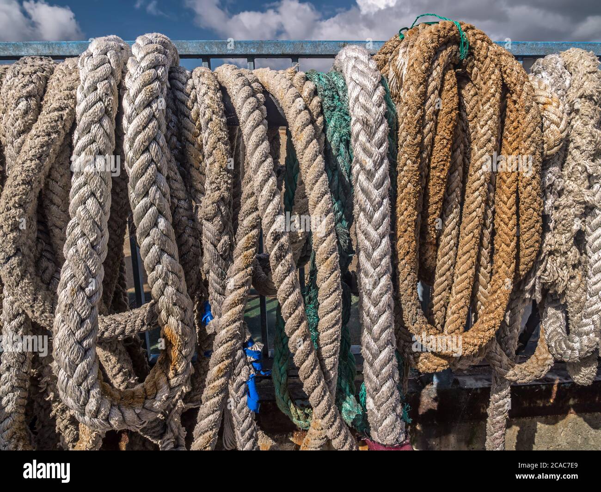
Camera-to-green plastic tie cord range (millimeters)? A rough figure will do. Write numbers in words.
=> nine hundred ninety-six millimetres
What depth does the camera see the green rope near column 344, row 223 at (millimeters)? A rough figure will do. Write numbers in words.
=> nine hundred eighty-six millimetres
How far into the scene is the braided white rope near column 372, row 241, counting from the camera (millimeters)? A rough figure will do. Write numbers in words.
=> nine hundred nine millimetres
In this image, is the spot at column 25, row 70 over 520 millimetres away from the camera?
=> yep
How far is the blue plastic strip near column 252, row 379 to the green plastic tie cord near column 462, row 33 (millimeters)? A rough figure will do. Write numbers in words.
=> eight hundred sixty-nine millimetres
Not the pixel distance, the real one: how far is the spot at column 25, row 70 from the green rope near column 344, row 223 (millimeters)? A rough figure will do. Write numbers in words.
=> seven hundred ten millimetres
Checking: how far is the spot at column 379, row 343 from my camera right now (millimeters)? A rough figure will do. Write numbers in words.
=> nine hundred twenty-one millimetres
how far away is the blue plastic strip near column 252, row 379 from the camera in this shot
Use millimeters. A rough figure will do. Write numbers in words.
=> one thousand thirty-two millimetres
